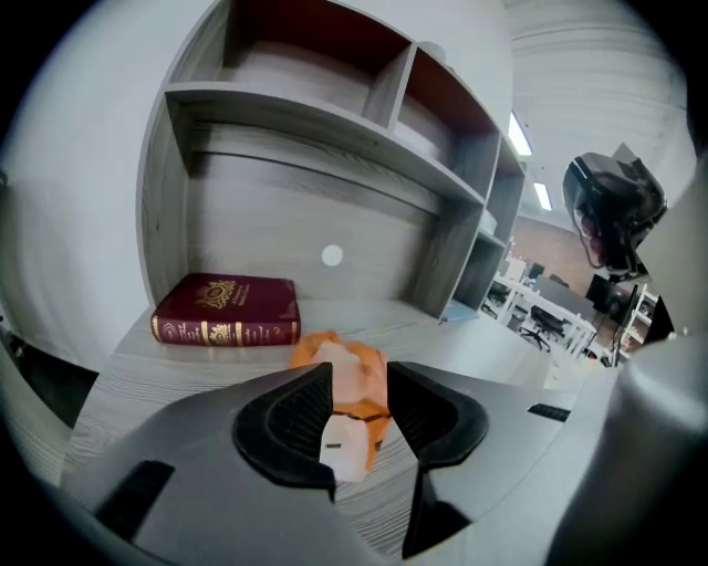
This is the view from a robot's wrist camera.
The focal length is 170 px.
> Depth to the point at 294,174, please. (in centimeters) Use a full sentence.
The camera is separated from the point at 294,174 by 26.9 centimeters.
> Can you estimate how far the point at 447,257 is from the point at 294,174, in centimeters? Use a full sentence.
The segment joining the point at 294,174 and the point at 447,257 has a length of 42.6 centimeters.
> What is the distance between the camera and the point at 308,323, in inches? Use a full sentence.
From the viewpoint of this photo, the point at 308,323 is 12.1 inches away.
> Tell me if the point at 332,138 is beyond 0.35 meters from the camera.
Nope.
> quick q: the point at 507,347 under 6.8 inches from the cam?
Nope.
